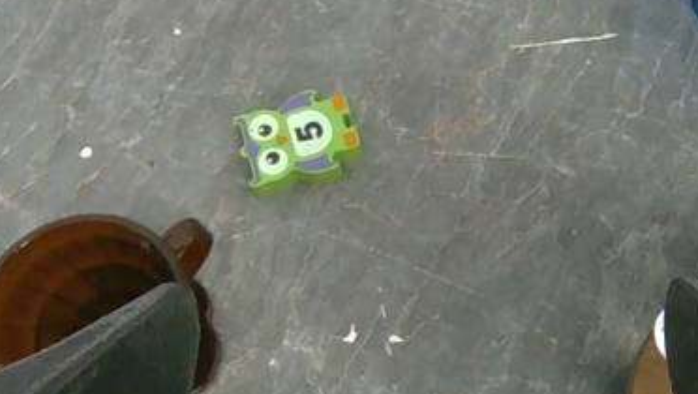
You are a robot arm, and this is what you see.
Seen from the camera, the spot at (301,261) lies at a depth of 0.482 meters.
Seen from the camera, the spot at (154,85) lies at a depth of 0.533 meters.
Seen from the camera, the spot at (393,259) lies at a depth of 0.476 meters.
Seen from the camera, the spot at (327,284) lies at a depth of 0.476 meters.
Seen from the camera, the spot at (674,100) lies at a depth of 0.491 meters.
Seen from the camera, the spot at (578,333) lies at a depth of 0.449 meters.
